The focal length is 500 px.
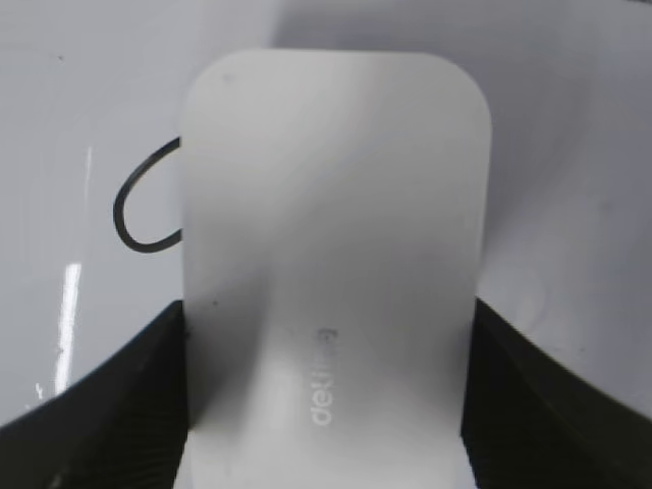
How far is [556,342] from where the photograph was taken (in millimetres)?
159

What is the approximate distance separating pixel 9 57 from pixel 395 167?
149 millimetres

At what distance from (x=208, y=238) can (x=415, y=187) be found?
45 mm

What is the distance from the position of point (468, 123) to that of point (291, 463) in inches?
3.26

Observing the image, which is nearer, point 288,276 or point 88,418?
point 88,418

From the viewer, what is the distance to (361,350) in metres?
0.108

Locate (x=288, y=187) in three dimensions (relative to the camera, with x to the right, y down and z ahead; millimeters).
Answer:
(-8, -8, 104)

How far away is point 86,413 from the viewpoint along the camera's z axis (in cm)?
7.4

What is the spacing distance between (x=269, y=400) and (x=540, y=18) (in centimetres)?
12.8

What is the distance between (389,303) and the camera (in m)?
0.107

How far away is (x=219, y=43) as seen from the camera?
161mm

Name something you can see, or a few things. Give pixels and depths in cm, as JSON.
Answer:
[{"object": "eraser", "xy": [331, 256], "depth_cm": 10.6}, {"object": "curved black stroke", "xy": [119, 210], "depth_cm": 17.5}]

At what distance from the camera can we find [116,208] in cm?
17.5

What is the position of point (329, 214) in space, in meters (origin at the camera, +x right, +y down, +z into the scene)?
(0.000, -0.002, 0.105)

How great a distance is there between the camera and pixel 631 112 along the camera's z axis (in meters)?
0.145

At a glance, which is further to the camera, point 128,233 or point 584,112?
point 128,233

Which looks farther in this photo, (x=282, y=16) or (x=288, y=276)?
(x=282, y=16)

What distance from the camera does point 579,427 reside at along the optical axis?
68 millimetres
